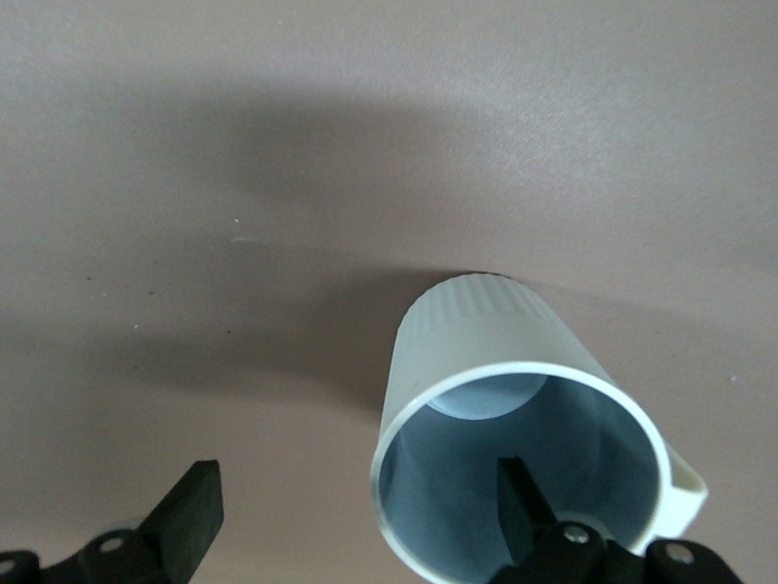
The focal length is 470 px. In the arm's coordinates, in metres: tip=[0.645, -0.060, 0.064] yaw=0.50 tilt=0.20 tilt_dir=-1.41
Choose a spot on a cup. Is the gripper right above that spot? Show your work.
Cup: at (576, 425)
Going straight down, the gripper lands at: (377, 376)
Error right in the image: about 0.082 m
Error up in the image: about 0.001 m
Image right, in the arm's axes = (cos(yaw), sin(yaw)) = (cos(0.50), sin(0.50)) = (0.878, 0.479)
Image up, in the arm's axes = (-sin(yaw), cos(yaw)) = (-0.479, 0.878)
Move = error right * image right + error up * image up = 0.082 * (0.878, 0.479) + 0.001 * (-0.479, 0.878) = (0.072, 0.040) m
Goal = tip + move = (0.645, -0.060) + (0.072, 0.040) = (0.717, -0.020) m
Distance to move = sqrt(0.072^2 + 0.040^2) = 0.082 m
Lined up (within 0.02 m)? 0.082 >= 0.02, so no
